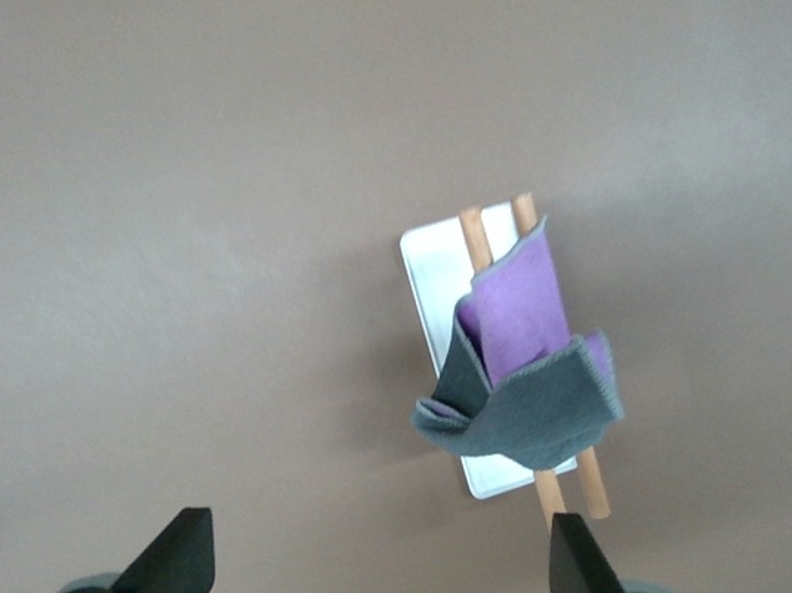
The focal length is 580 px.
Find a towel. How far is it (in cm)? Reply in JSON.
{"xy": [526, 389], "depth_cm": 36.1}
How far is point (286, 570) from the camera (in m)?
0.498
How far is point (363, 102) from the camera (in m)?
0.469
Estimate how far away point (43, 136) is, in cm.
44.2
